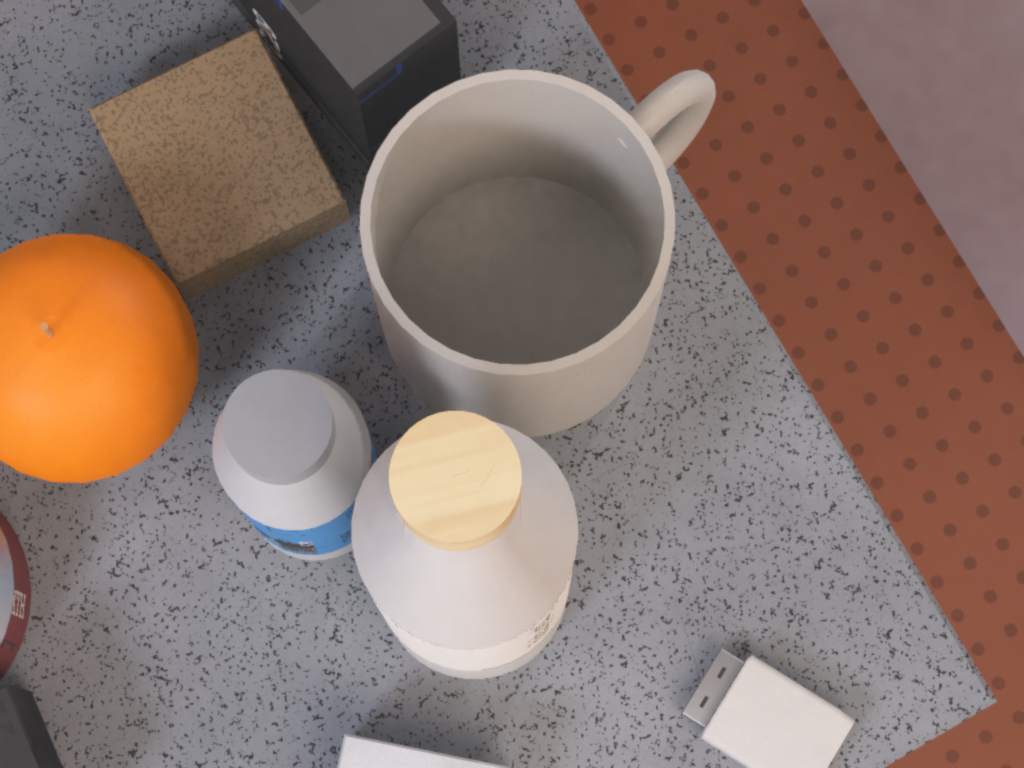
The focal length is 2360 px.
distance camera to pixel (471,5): 79.6 centimetres
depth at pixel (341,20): 70.0 centimetres
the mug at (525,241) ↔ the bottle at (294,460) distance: 16.5 centimetres
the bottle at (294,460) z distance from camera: 63.9 centimetres
